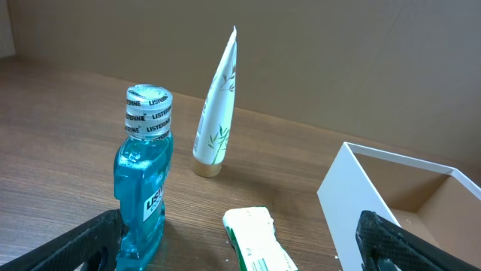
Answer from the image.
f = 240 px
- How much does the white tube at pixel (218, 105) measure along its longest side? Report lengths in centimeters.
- close to 21.1 cm
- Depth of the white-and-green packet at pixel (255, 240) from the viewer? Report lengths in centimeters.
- About 25.6 cm.
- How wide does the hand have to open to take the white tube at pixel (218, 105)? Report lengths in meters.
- Probably around 0.038 m.
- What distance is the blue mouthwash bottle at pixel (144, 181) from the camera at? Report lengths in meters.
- About 0.172 m.
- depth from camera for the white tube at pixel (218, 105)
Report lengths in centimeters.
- Somewhere near 31.4 cm.
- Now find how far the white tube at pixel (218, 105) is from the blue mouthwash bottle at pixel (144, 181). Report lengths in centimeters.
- It comes to 16.4 cm.
